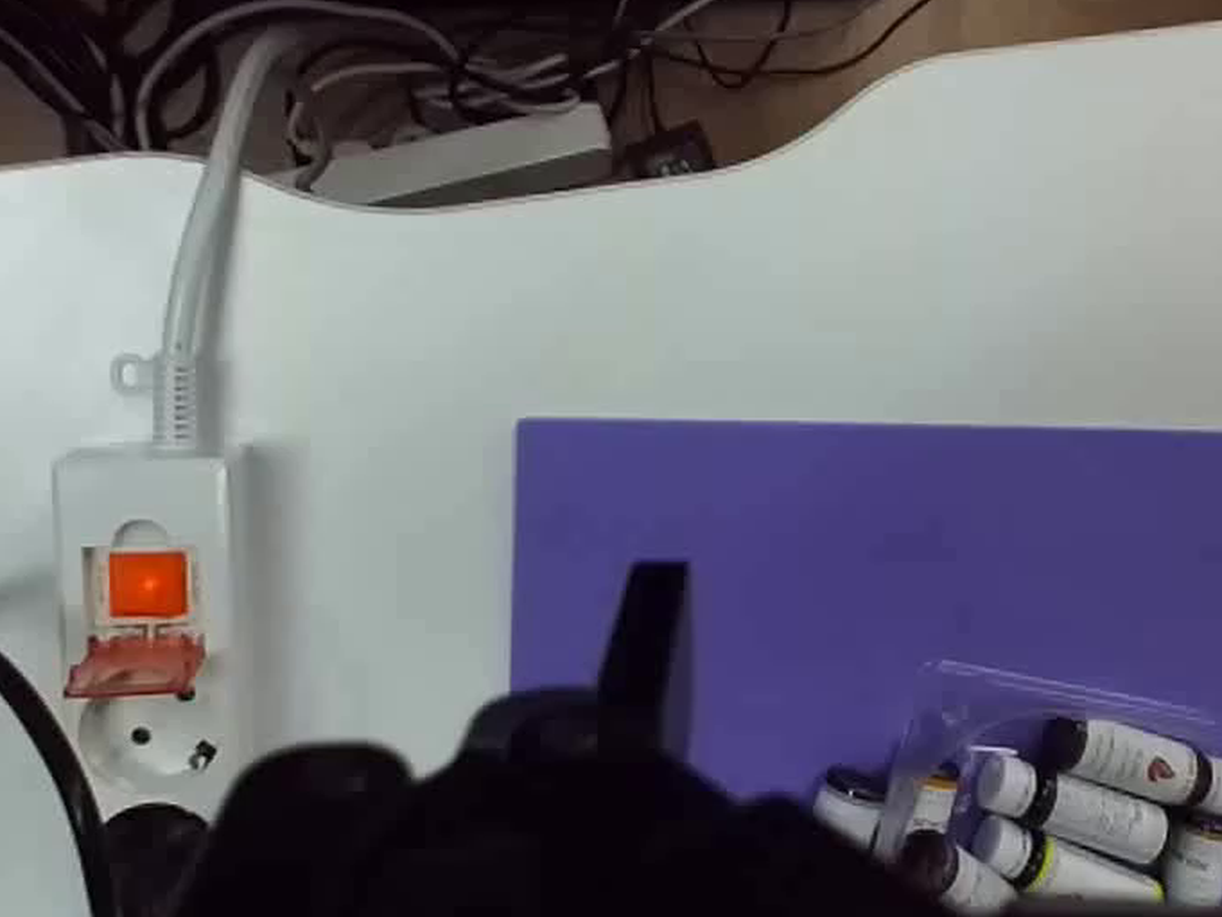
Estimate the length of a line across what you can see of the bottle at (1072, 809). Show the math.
Actual size ≈ 7.8 cm
Edge pixels: (979, 778), (1164, 840)
Size in the image = sqrt((1164 - 979)^2 + (840 - 778)^2) = 195 px
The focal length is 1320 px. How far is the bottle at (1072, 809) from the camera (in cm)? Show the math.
Depth = focal length * actual size / size in the image = 1320 * 7.8 / 195 = 52.8 cm
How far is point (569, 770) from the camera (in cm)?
11.0
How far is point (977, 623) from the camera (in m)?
0.503
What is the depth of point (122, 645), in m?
0.403
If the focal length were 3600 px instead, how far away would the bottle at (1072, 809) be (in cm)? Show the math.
Depth = focal length * actual size / size in the image = 3600 * 7.8 / 195 = 144.0 cm
